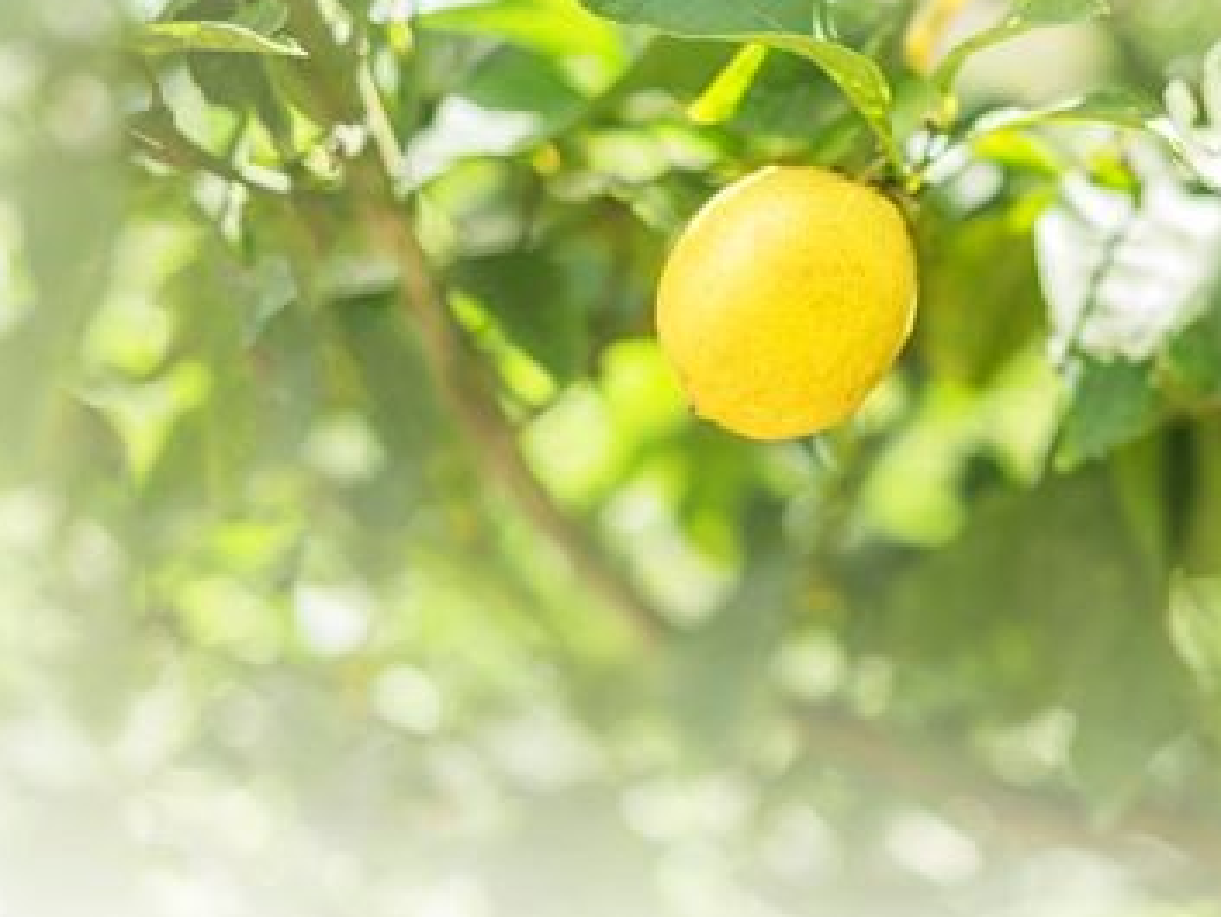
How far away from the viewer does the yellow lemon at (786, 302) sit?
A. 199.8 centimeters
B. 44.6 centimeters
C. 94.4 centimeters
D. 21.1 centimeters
C. 94.4 centimeters
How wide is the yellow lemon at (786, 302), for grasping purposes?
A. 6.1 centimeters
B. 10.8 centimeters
A. 6.1 centimeters
